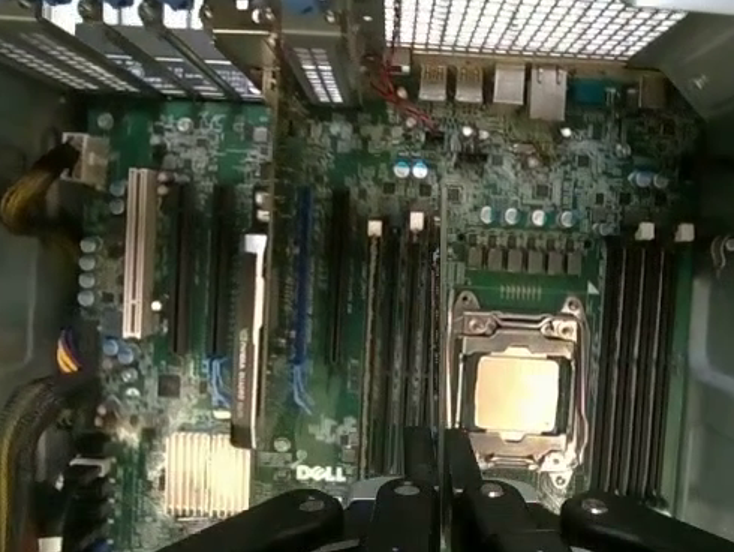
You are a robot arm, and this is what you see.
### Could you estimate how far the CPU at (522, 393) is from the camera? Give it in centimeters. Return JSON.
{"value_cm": 30.4}

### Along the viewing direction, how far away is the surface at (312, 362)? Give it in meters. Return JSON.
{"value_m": 0.314}

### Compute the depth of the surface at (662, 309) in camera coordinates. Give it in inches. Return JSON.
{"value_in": 11.9}

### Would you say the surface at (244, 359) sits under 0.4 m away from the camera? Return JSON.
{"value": true}

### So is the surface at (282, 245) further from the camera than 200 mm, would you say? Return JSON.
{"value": true}

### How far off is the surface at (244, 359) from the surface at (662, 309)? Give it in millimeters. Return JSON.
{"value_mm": 215}

